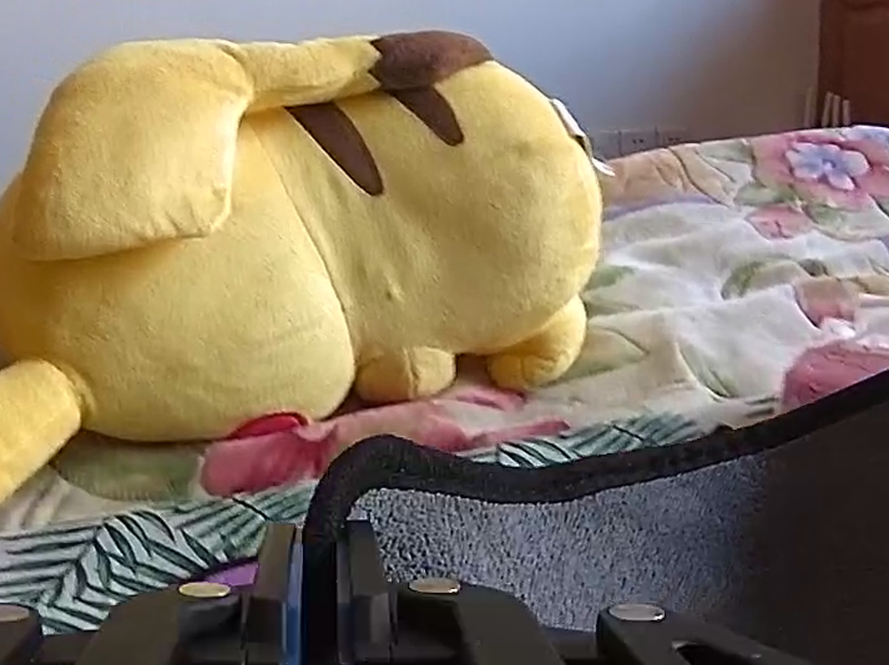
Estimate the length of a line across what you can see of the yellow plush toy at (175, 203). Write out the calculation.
Physical span ≈ 21.9 cm
Edge pixels: (134, 43), (235, 429)
Apparent span = √((235 - 134)² + (429 - 43)²) = 399 px
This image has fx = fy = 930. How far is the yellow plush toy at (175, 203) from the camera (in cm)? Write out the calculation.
Depth = focal length × physical span / apparent span = 930 × 21.9 / 399 = 51.0 cm
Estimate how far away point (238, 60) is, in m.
0.501
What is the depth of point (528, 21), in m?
1.517
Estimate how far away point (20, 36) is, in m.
1.352
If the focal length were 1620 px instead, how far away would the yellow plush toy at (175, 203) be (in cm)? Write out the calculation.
Depth = focal length × physical span / apparent span = 1620 × 21.9 / 399 = 88.9 cm
